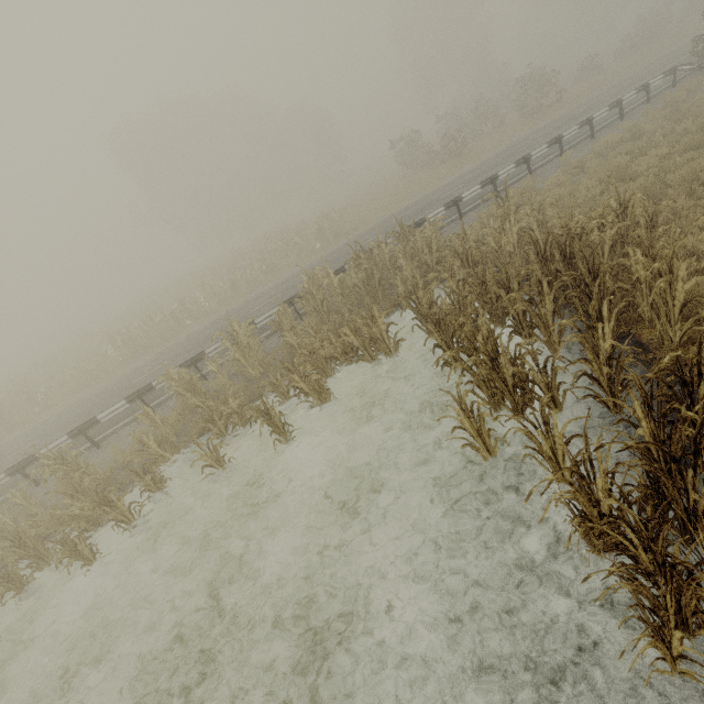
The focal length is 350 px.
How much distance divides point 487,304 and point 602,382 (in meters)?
3.14

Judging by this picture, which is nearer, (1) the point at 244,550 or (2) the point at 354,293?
(1) the point at 244,550

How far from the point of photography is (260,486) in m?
7.99

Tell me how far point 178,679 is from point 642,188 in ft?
46.5

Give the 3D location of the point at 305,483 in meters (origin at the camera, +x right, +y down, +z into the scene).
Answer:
(-0.99, 2.78, 7.46)

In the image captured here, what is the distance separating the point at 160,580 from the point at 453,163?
92.1 ft

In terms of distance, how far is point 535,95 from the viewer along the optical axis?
27.0 metres

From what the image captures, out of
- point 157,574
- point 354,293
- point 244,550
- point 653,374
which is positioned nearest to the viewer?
point 653,374

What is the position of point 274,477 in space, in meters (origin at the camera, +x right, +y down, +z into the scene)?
(-1.77, 2.87, 8.02)

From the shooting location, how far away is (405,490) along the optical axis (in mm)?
6055

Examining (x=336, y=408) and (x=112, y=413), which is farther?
(x=112, y=413)

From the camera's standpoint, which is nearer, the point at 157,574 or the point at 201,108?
the point at 157,574

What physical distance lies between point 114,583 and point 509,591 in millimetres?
7938

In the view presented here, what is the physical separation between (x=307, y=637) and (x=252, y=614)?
116cm

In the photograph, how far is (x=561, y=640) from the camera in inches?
142

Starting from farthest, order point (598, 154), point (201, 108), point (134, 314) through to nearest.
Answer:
point (201, 108)
point (134, 314)
point (598, 154)

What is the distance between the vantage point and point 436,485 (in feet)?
19.1

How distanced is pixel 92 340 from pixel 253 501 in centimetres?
2920

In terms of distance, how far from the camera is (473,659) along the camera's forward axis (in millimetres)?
3859

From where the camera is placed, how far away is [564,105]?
2723cm
